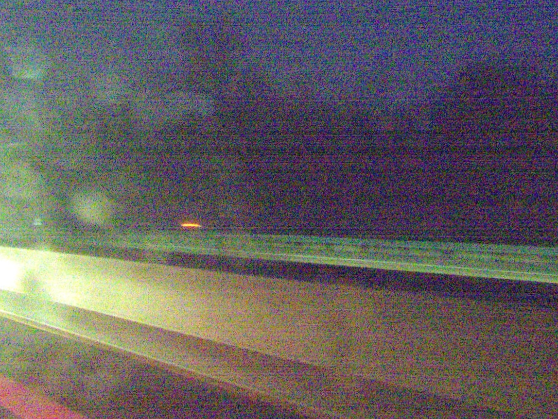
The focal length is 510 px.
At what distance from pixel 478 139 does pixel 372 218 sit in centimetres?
1546

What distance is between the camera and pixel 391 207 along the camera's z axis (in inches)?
1394

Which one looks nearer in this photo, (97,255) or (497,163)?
(97,255)

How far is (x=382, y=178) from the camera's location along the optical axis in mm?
38989

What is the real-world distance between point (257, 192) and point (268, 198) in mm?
1421

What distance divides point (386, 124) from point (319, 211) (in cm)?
770

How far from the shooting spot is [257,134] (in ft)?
120

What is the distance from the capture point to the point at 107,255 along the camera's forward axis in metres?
7.46

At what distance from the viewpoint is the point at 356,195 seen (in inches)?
1700

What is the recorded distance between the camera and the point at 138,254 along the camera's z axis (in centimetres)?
742

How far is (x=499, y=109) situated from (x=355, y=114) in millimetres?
12837

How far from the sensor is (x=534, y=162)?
90.0ft

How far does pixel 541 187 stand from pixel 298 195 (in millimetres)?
16428

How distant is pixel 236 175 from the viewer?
160 ft

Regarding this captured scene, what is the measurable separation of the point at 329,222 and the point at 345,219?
110 cm

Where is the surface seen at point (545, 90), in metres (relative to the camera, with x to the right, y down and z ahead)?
(13.75, -5.95, 26.84)

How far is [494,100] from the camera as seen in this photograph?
2819cm

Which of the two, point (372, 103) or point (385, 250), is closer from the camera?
point (385, 250)

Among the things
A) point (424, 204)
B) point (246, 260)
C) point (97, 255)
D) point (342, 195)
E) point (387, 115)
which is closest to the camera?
point (246, 260)

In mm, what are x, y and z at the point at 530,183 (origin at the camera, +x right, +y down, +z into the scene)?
(13421, -1330, 27826)

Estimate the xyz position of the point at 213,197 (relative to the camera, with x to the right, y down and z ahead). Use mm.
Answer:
(-5310, -1000, 41447)

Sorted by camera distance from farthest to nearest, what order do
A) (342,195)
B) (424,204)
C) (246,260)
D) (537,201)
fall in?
(342,195)
(424,204)
(537,201)
(246,260)

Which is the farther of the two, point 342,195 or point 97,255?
point 342,195
